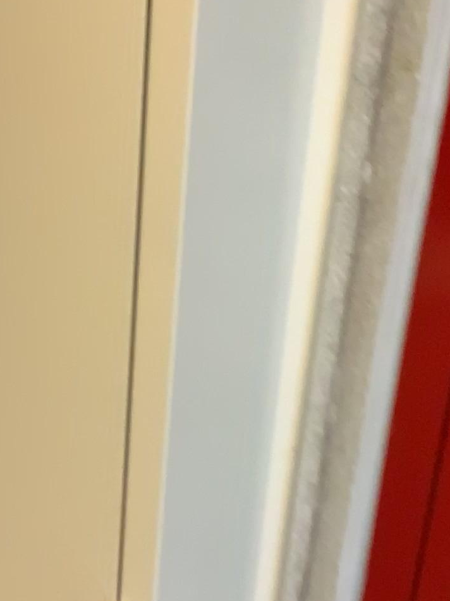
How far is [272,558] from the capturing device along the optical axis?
1.37m

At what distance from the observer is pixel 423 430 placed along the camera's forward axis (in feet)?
4.43

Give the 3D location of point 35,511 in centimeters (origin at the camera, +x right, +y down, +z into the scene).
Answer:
(-15, 17, 81)

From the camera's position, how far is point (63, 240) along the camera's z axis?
0.72 m

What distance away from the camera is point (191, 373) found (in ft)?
2.62

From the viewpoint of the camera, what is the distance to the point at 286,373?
4.15ft

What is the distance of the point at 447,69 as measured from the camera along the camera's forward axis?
46.0 inches

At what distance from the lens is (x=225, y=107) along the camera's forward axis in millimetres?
773

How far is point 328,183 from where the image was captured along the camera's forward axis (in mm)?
1196

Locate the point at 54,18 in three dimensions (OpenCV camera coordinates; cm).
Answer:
(-11, -18, 66)

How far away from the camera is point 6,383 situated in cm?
77

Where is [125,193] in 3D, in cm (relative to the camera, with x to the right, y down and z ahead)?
(-7, -7, 69)

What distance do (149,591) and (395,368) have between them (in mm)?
587

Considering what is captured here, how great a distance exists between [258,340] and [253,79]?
282 mm
